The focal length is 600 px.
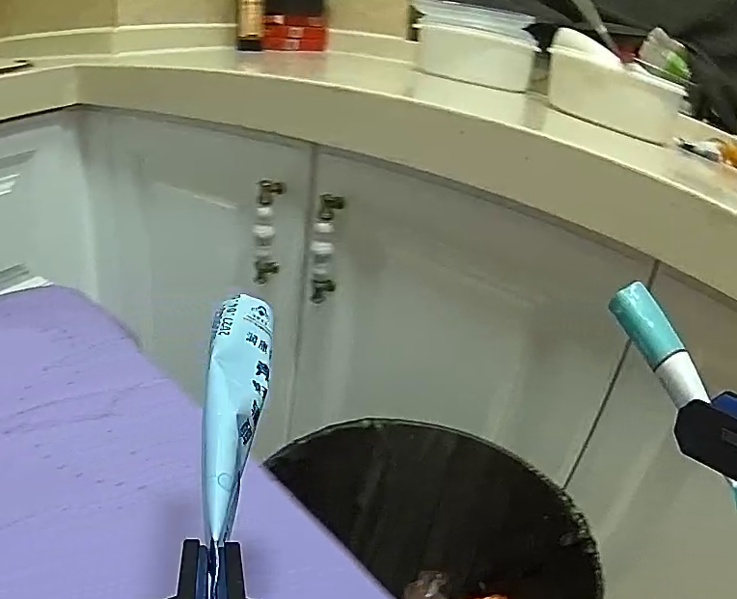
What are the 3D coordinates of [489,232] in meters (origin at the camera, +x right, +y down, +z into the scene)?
(0.109, -0.061, 0.527)

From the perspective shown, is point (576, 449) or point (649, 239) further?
point (576, 449)

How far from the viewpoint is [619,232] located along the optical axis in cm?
43.2

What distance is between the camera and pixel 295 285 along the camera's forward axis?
663 millimetres

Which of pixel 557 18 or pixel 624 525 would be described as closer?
pixel 624 525

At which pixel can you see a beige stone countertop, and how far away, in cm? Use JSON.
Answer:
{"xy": [404, 111], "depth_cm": 49.9}

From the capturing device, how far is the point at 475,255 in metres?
0.542

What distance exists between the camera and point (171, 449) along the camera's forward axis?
0.825 ft

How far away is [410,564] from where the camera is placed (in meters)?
0.489

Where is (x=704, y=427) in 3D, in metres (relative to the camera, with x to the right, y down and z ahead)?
(0.115, 0.035, 0.174)

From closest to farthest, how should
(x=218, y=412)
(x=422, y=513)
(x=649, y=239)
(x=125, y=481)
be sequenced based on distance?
(x=218, y=412)
(x=125, y=481)
(x=649, y=239)
(x=422, y=513)

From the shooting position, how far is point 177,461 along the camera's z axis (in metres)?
0.246

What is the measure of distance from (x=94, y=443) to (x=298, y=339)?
17.68 inches

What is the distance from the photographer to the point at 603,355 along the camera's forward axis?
500mm

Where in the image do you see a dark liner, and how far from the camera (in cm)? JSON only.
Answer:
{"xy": [548, 487], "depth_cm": 45.4}

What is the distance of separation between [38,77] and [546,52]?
748 millimetres

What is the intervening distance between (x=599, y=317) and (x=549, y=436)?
132 mm

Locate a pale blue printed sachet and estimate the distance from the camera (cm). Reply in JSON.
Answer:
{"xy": [239, 398], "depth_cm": 13.6}

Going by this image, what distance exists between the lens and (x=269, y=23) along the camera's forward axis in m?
1.002

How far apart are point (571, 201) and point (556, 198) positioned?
0.042ft
